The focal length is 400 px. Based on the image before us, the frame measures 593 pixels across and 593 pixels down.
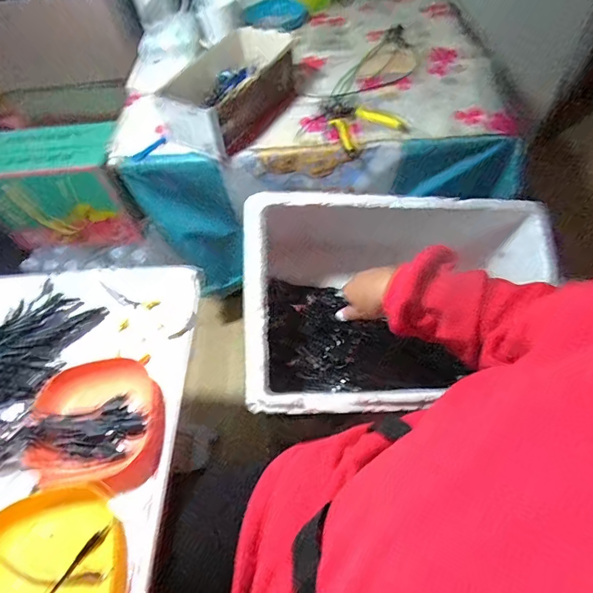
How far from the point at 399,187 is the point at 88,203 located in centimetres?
67.5

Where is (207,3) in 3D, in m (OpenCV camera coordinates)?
(-0.174, -0.575, 0.778)

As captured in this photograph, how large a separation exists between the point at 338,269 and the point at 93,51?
2.253 ft

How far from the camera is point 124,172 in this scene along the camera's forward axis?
719 millimetres

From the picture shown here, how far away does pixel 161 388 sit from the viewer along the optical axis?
19.07 inches

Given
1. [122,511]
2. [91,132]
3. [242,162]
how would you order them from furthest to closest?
[91,132]
[242,162]
[122,511]

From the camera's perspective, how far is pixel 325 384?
0.664 m

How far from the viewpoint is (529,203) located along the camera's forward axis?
69.3 centimetres

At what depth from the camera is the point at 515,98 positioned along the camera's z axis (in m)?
0.852

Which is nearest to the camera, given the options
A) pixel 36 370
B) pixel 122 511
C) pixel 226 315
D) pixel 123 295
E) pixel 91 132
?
pixel 122 511

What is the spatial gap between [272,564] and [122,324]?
34.7cm

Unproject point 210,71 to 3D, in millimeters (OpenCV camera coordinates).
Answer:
(-159, -416, 734)

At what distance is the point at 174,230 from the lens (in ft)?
2.742

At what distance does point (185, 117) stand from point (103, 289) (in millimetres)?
305

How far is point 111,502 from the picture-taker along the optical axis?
1.345ft

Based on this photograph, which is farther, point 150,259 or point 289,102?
point 150,259

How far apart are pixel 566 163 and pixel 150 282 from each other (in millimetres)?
706

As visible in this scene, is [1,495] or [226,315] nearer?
[1,495]

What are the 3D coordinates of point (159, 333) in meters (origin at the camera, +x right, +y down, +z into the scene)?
(-0.184, 0.050, 0.532)

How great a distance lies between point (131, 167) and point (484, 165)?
633mm

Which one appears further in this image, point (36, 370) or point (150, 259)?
point (150, 259)

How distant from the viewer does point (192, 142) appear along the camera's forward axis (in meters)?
0.696

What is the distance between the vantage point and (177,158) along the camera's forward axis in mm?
705
